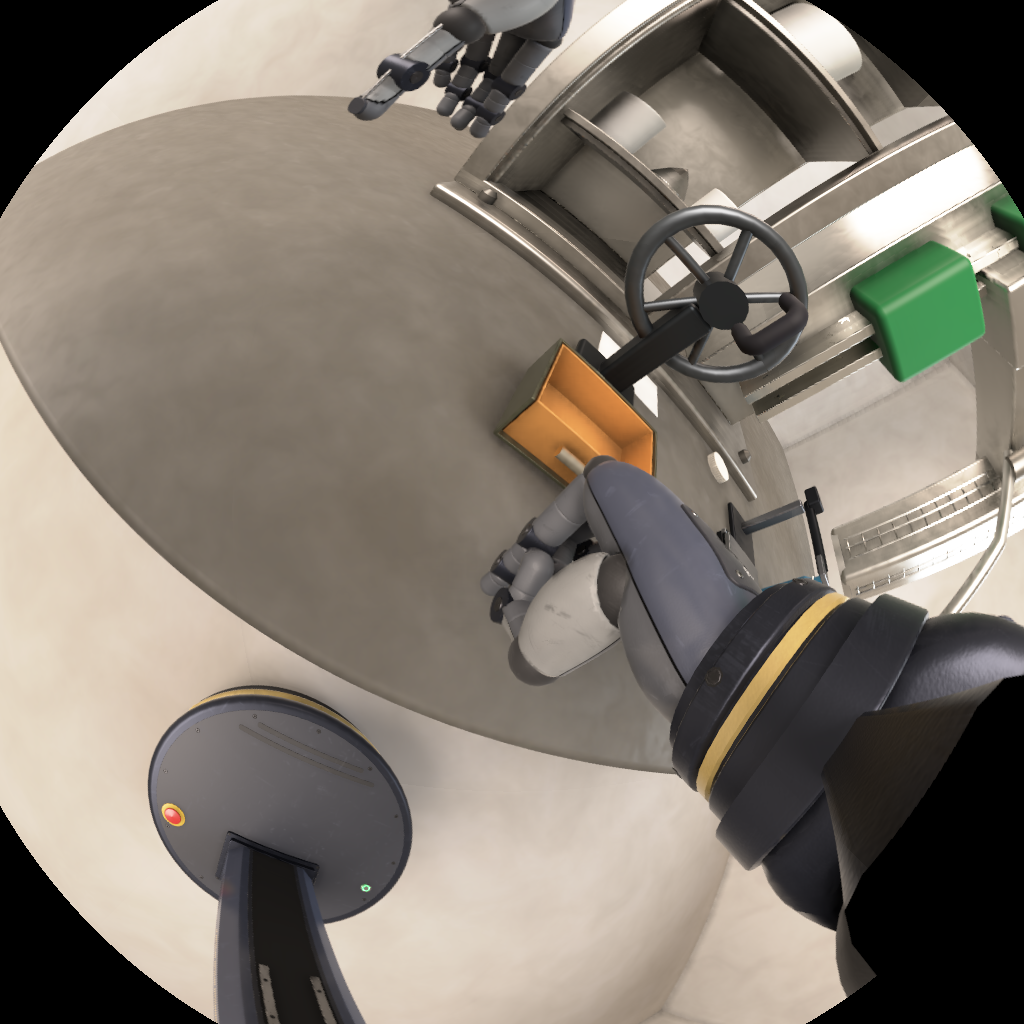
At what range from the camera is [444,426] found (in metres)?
0.245

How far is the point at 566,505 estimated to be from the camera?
14.8 centimetres

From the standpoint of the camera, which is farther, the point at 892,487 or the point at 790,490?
the point at 892,487

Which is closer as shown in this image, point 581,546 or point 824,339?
point 581,546

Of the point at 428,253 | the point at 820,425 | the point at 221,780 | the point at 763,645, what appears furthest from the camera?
the point at 820,425

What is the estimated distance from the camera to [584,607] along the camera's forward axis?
0.096 meters

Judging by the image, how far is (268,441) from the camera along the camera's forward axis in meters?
0.166

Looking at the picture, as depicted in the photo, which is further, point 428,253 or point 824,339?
point 824,339

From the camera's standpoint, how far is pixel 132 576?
0.497 m

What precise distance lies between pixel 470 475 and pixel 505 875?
1292mm

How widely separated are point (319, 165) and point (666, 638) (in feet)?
2.035

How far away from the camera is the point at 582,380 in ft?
1.025

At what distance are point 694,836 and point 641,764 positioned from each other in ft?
6.936

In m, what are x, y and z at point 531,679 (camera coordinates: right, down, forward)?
(0.007, 0.059, 0.116)

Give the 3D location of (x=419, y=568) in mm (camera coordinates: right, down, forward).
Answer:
(-53, 32, 198)

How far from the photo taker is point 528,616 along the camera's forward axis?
11.3cm

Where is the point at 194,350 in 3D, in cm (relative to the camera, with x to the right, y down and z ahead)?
(-20.3, -10.3, 14.6)

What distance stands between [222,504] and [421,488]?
0.395 feet

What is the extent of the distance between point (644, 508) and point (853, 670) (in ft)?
0.245

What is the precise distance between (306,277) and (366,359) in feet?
0.346

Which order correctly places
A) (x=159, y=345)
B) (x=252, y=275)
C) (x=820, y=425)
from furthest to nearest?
(x=820, y=425), (x=252, y=275), (x=159, y=345)

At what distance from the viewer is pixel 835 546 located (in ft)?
2.477

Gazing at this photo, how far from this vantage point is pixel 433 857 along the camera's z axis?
2.143ft
